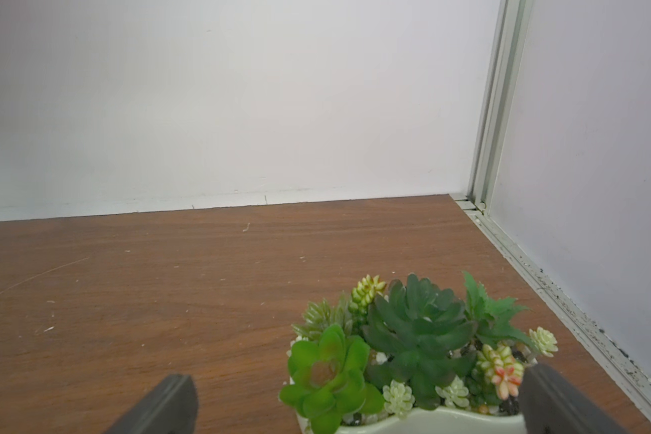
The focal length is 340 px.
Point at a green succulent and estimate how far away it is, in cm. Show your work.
Pixel: (329, 391)
Opposite edges: (286, 404), (367, 362)
Size in pixels = √((367 - 286)² + (404 - 362)²) = 91 px
Actual size ≈ 4.9 cm
Distance = focal length × actual size / size in pixels = 340 × 4.9 / 91 = 18.3 cm
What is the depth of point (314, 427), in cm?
17.2
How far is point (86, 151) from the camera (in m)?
0.450
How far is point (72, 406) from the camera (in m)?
0.237
